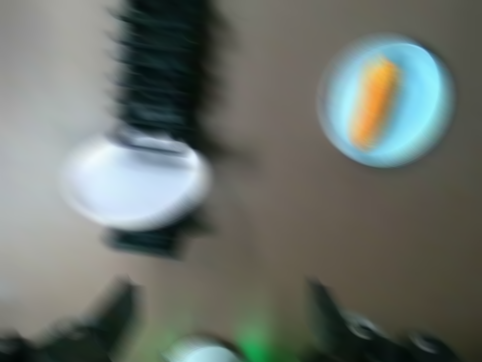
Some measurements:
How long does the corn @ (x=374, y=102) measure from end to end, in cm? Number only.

13.3

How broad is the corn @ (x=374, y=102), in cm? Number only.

4.2

